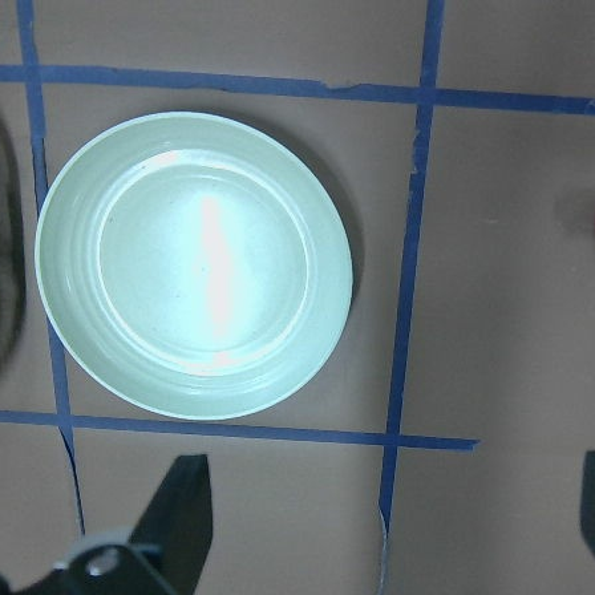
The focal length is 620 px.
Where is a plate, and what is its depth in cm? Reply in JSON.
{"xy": [194, 259], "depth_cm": 40.5}
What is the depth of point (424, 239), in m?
0.40
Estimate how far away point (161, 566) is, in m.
0.11
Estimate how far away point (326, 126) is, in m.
0.38
